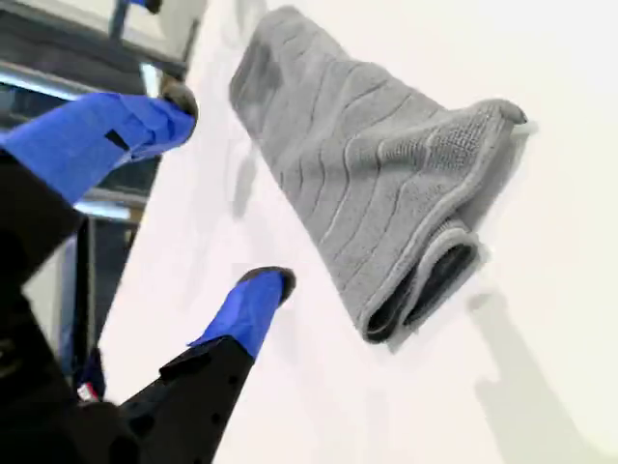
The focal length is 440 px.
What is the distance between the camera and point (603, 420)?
0.156 m

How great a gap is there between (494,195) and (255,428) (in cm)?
27.6

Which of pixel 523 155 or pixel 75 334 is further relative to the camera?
pixel 75 334

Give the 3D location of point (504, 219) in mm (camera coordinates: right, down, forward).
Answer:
(86, -5, 197)

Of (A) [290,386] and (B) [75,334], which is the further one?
(B) [75,334]

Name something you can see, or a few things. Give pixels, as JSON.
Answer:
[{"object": "towel", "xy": [367, 193]}]

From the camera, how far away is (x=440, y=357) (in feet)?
0.712

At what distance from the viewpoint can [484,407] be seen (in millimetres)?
195

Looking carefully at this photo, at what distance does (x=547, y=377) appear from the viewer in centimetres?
17.4

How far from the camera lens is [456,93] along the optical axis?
0.226 meters

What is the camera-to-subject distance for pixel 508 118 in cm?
19.3

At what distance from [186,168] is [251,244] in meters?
0.233

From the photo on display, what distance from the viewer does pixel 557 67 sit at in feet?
0.601

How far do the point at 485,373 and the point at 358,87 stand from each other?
17.9cm

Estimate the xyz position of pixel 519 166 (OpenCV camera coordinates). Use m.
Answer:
(0.091, -0.028, 0.193)

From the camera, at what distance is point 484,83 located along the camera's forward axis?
0.213 m

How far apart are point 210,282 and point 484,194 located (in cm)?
34.8

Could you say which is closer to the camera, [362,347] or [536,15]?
[536,15]
